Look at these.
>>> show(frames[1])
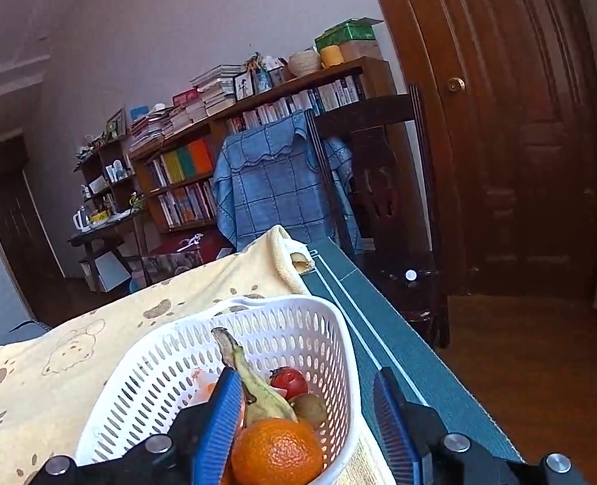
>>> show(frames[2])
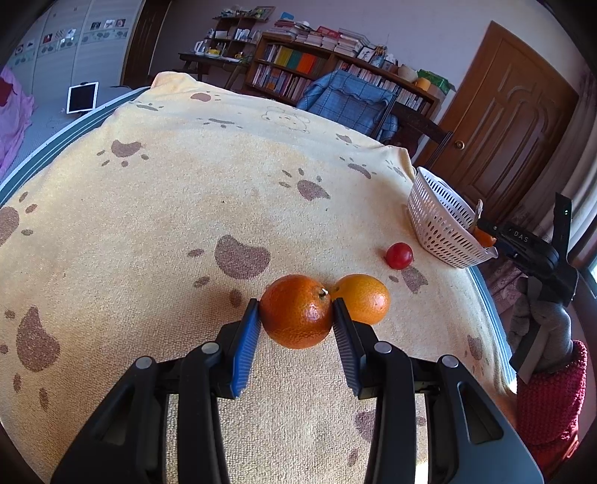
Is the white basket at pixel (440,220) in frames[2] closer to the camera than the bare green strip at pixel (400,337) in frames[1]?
yes
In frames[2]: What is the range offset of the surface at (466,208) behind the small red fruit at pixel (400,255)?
12.1 centimetres
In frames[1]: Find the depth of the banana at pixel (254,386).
16.3 centimetres
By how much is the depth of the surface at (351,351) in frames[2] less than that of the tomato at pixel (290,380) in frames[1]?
15.2 centimetres
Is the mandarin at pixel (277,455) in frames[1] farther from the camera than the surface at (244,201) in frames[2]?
no
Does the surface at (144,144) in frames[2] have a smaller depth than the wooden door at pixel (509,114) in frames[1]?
yes
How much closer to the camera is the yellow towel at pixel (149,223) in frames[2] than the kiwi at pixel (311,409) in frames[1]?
5.4 centimetres
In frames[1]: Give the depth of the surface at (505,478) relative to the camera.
6.0 centimetres
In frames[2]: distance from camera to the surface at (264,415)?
9.7 centimetres
